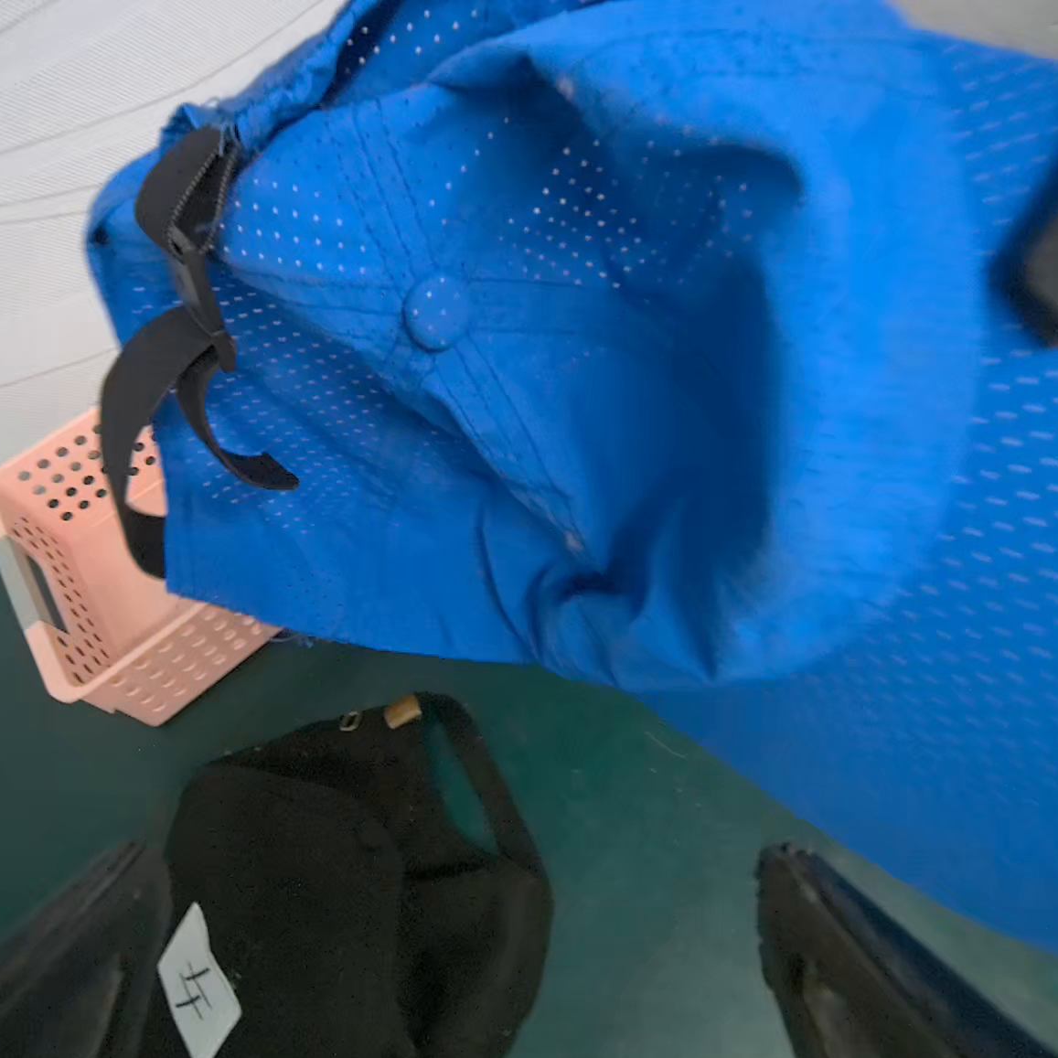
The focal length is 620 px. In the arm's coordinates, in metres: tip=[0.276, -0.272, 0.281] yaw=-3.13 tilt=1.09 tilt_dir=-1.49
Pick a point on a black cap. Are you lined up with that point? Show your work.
Black cap: at (314, 903)
Spot straight below the gripper: (526, 955)
Error right in the picture ≈ -0.089 m
Error up in the picture ≈ 0.017 m
Picture right, in the arm's axes = (cos(yaw), sin(yaw)) = (cos(-3.13), sin(-3.13)) = (-1.000, -0.012)
Picture up, in the arm's axes = (-sin(yaw), cos(yaw)) = (0.012, -1.000)
Move = error right * picture right + error up * picture up = -0.089 * (-1.000, -0.012) + 0.017 * (0.012, -1.000) = (0.089, -0.016) m
Target = tip + move = (0.276, -0.272) + (0.089, -0.016) = (0.365, -0.288) m
Distance to move = sqrt(0.089^2 + (-0.016)^2) = 0.090 m
Lined up (within 0.02 m)? 0.090 >= 0.02, so no
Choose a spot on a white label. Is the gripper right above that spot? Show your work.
White label: at (199, 988)
Spot straight below the gripper: (526, 955)
Error right in the picture ≈ -0.142 m
Error up in the picture ≈ -0.012 m
Picture right, in the arm's axes = (cos(yaw), sin(yaw)) = (cos(-3.13), sin(-3.13)) = (-1.000, -0.012)
Picture up, in the arm's axes = (-sin(yaw), cos(yaw)) = (0.012, -1.000)
Move = error right * picture right + error up * picture up = -0.142 * (-1.000, -0.012) + (-0.012) * (0.012, -1.000) = (0.142, 0.014) m
Target = tip + move = (0.276, -0.272) + (0.142, 0.014) = (0.418, -0.258) m
Distance to move = sqrt(0.142^2 + 0.014^2) = 0.143 m
Lined up (within 0.02 m)? 0.143 >= 0.02, so no
